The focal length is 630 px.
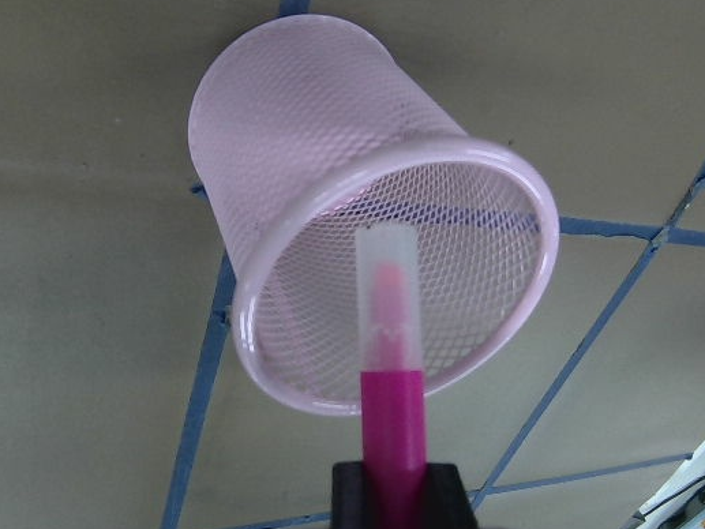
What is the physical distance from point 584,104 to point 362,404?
186mm

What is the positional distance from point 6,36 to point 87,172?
0.162 ft

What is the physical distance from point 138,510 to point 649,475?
1.524 ft

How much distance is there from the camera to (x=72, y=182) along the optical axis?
0.218m

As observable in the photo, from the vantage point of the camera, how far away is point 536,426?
1.466 ft

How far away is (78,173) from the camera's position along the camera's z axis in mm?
216

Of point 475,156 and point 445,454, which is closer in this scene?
point 475,156

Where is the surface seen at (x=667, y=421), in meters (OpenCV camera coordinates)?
(0.260, 0.130, 0.522)

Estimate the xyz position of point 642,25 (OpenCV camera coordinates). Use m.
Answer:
(0.118, -0.097, 0.259)

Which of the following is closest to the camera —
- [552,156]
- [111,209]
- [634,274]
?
[111,209]

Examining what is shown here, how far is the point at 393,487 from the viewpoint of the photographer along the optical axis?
0.473 ft

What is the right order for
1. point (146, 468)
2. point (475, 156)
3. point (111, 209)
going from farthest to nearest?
point (146, 468)
point (111, 209)
point (475, 156)

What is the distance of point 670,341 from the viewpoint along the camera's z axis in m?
0.435

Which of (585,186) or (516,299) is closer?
(516,299)

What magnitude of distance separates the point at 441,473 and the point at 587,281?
0.787 ft

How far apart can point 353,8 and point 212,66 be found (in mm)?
51

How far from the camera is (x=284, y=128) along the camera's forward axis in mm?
161

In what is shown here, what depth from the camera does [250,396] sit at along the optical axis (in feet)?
1.053

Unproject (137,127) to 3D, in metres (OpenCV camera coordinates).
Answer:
(-0.072, -0.046, 0.213)

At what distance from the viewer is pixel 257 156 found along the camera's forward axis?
16.4 centimetres

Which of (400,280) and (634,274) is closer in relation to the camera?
(400,280)

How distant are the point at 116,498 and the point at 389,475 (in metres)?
0.246

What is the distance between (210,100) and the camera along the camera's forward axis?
0.203 m
